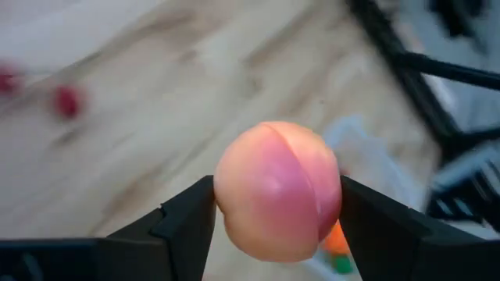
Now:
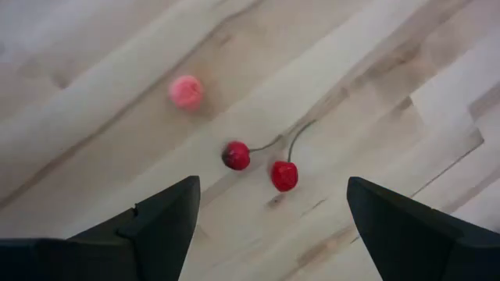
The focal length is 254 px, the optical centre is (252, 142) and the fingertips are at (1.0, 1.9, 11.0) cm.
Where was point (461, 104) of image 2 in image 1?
[236, 57]
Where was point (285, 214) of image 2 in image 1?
[83, 151]
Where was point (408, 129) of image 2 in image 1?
[198, 73]
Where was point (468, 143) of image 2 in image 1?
[251, 85]
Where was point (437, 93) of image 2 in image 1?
[215, 47]
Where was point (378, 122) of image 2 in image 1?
[169, 66]
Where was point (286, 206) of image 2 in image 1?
[82, 142]
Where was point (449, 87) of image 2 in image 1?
[224, 44]
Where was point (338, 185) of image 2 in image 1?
[142, 121]
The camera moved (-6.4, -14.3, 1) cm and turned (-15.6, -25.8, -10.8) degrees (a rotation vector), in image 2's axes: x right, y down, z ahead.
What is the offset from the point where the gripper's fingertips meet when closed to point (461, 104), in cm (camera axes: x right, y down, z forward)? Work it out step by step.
Match in image 1: (236, 57)
Lens distortion: small
Corrected for the turn = (236, 57) rotated by (15.6, 25.8, 10.8) degrees = (392, -34)
Disparity in y = -34 − 104 = -138 px
Pixels from centre = -34 − 142 = -176 px
Depth = (focal length × move down − pixels from centre × move ahead) / disparity = (254 × (-14.3) − (-176) × 1) / (-138) = (-3632.2 − (-176)) / (-138) = -3456.2 / (-138) = 25.0 cm
Right of the camera ≈ 20.9 cm
Down from the camera ≈ -3.9 cm
Offset = (right, down, depth) − fingertips = (20.9, -3.9, 25.0) − (1.0, 1.9, 11.0) = (19.9, -5.8, 14.0) cm
Between the fingers? no
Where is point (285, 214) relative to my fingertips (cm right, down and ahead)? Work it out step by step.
Match in image 1: (83, 151)
Lens distortion: small
Corrected for the turn = (83, 151) rotated by (15.6, 25.8, 10.8) degrees = (221, 66)
Disparity in y = 66 − 214 = -148 px
Pixels from centre = 66 − 142 = -76 px
Depth = (focal length × move down − pixels from centre × move ahead) / disparity = (254 × (-14.3) − (-76) × 1) / (-148) = (-3632.2 − (-76)) / (-148) = -3556.2 / (-148) = 24.0 cm
Right of the camera = (x − centre x) × depth / focal length = (285 − 252) × 24.0 / 254 = 3.1 cm
Down from the camera = (y − centre y) × depth / focal length = (214 − 142) × 24.0 / 254 = 6.8 cm
Offset = (right, down, depth) − fingertips = (3.1, 6.8, 24.0) − (1.0, 1.9, 11.0) = (2.1, 4.9, 13.0) cm
Between the fingers? no
